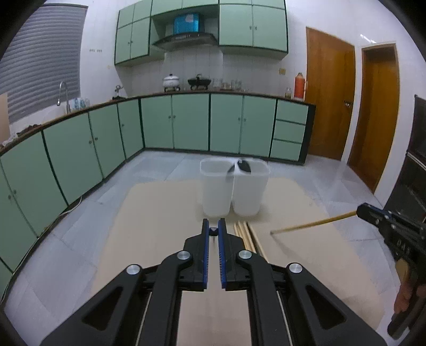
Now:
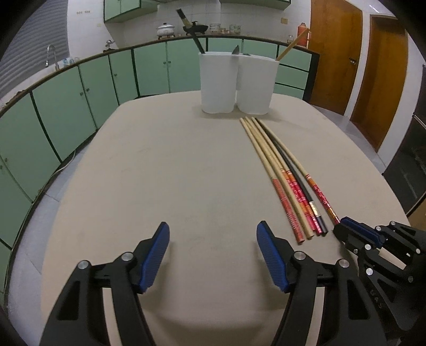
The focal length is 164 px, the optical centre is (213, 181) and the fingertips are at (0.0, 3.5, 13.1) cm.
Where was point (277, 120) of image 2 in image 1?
[266, 220]
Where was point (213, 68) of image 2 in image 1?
[212, 185]
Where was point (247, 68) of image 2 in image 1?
[240, 183]
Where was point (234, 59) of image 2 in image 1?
[229, 178]
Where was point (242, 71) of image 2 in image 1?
[237, 185]
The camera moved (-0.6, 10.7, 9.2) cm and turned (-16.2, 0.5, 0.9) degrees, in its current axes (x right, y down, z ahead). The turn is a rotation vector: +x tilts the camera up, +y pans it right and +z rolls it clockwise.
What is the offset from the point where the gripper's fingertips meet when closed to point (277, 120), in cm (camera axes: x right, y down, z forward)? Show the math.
Match in image 1: (266, 220)
Lens distortion: too large to triangulate
Depth by eye ≈ 29.6 cm
Right of the camera ≈ 13.1 cm
Down from the camera ≈ -12.4 cm
From the fingertips = (right, down, depth) − fingertips = (13.1, -12.4, 29.6) − (0.0, 3.5, 13.1) = (13.1, -15.9, 16.5) cm
Between the fingers? no
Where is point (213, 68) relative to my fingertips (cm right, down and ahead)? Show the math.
Match in image 1: (212, 185)
Lens distortion: too large to triangulate
Depth by eye ≈ 22.8 cm
Right of the camera ≈ 0.1 cm
Down from the camera ≈ -19.0 cm
From the fingertips = (right, down, depth) − fingertips = (0.1, -19.0, 22.8) − (0.0, 3.5, 13.1) = (0.1, -22.5, 9.7) cm
Between the fingers? no
